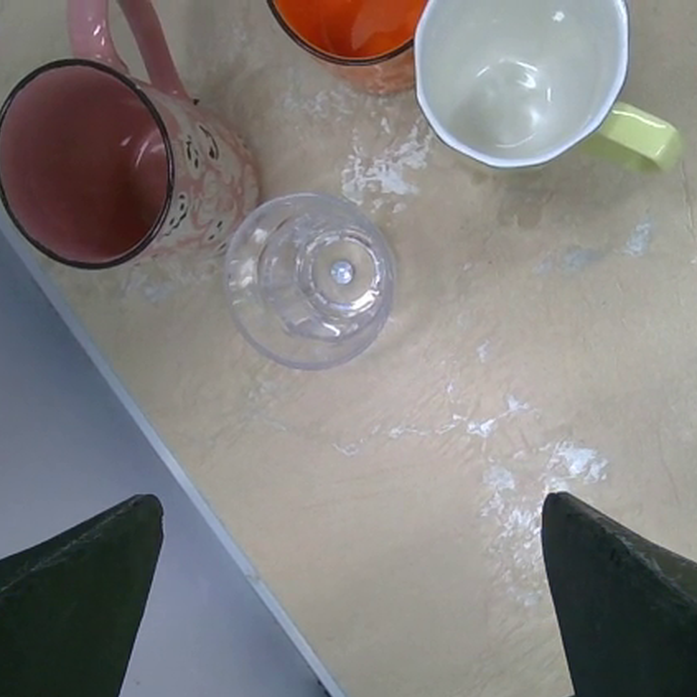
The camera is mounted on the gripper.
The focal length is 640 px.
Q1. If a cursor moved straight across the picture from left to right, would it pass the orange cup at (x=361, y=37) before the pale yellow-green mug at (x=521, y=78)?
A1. yes

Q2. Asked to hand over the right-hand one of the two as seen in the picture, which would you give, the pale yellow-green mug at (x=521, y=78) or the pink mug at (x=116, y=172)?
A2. the pale yellow-green mug

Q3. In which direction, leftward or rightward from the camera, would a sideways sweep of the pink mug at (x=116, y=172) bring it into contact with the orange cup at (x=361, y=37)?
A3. rightward

